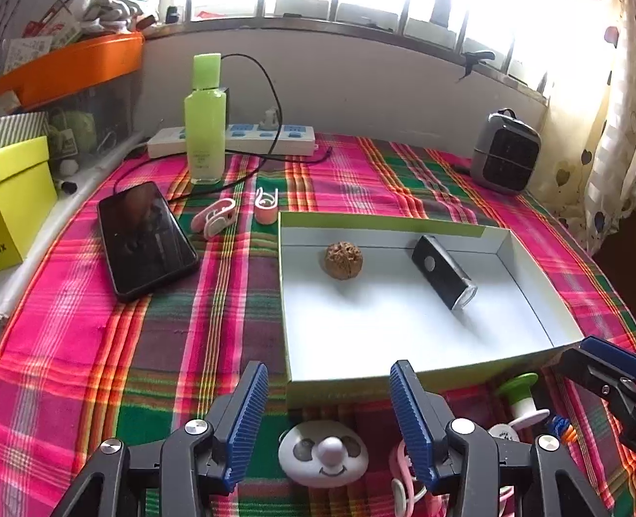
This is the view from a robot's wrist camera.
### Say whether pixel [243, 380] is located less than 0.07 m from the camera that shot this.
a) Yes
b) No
b

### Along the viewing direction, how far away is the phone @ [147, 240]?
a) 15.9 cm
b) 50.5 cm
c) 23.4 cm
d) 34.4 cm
c

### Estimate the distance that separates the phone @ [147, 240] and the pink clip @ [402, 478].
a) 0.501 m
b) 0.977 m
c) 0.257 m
c

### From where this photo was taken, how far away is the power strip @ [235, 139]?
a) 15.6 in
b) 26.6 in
a

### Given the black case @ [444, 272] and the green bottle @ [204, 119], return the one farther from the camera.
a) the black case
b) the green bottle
b

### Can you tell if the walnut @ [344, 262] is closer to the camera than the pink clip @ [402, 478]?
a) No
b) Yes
a

